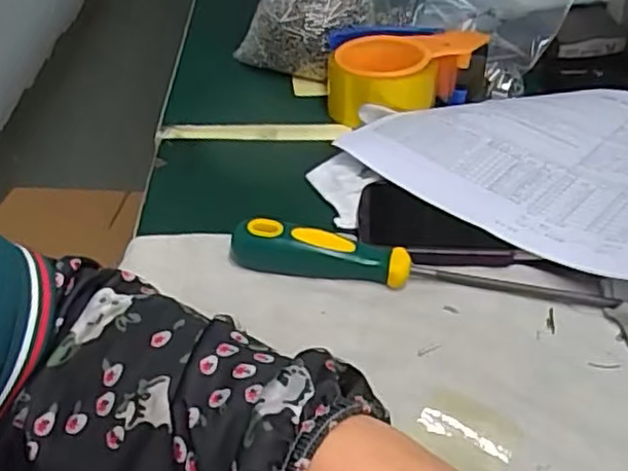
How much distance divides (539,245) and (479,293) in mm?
48

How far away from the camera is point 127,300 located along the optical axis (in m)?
0.291

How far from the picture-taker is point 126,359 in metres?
0.272

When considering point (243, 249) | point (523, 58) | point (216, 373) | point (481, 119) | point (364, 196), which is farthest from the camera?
point (523, 58)

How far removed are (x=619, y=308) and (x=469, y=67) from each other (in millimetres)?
281

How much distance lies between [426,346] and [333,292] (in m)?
0.065

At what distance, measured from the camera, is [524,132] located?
50.5 cm

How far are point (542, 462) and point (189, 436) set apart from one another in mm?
168

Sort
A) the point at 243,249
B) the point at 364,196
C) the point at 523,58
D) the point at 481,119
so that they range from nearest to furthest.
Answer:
the point at 243,249 < the point at 364,196 < the point at 481,119 < the point at 523,58

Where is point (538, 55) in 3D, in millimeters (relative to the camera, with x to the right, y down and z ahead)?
(212, -170, 642)

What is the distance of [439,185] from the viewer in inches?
18.29

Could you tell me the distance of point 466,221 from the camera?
0.440 m

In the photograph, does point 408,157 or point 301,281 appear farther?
point 408,157

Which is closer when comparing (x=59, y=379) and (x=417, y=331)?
(x=59, y=379)

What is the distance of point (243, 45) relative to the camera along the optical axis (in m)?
0.684

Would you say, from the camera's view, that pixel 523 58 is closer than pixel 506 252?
No

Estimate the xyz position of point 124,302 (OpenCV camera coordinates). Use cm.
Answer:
(-8.0, 2.8, 29.0)

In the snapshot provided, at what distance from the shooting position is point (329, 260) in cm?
40.7

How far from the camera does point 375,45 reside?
603 millimetres

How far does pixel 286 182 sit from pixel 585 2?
0.372 m

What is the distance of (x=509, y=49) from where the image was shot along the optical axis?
63.7 centimetres

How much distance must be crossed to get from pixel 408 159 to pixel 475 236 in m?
0.089

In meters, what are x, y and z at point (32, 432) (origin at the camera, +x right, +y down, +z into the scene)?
(-0.110, 0.077, 0.269)
